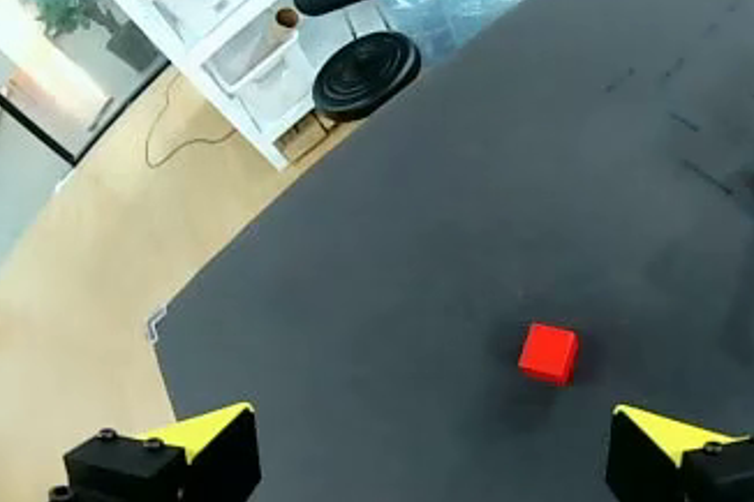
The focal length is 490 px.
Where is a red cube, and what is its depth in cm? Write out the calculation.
Pixel: (546, 355)
Edge pixels: (542, 381), (555, 327)
Size in pixels = √((555 - 542)² + (381 - 327)²) = 56 px
Actual size ≈ 3.6 cm
Depth = focal length · actual size / size in pixels = 490 · 3.6 / 56 = 31.5 cm
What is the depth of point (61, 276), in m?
2.095
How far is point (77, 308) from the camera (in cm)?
188.9
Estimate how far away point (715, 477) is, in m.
0.062
